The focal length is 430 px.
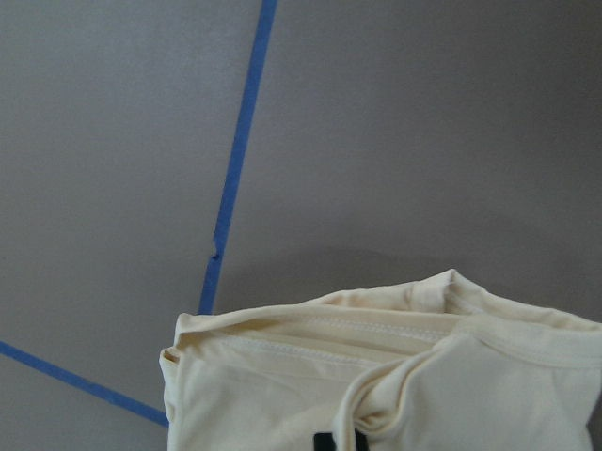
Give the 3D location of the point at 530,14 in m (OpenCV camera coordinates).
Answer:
(0.123, -0.113, 0.233)

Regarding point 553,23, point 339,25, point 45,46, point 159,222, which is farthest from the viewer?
point 45,46

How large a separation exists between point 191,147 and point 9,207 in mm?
174

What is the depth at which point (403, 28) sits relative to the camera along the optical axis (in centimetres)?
25.3

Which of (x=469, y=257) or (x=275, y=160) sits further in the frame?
(x=275, y=160)

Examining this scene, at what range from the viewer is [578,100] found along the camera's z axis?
0.228m

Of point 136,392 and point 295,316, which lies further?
point 136,392

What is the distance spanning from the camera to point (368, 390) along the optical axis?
20.4 cm

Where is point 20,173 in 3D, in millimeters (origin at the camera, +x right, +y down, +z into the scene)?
(-223, -40, 344)

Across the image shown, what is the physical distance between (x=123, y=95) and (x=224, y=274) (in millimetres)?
148

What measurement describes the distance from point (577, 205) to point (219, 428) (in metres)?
0.248

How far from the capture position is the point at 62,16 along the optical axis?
0.325 metres

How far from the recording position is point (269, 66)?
0.277 meters

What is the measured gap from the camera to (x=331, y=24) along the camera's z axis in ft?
0.870

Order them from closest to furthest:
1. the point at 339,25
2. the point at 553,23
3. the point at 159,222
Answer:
the point at 553,23 → the point at 339,25 → the point at 159,222

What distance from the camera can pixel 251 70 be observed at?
0.280 metres

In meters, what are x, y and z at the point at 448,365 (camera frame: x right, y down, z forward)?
(0.070, 0.068, 0.207)

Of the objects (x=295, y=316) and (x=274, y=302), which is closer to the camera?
(x=295, y=316)

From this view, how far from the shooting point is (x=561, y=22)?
0.229 m

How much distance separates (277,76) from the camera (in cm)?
27.5

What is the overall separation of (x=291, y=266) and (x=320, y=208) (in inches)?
1.64

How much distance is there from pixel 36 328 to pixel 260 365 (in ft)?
0.676

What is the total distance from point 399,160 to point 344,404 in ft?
0.456
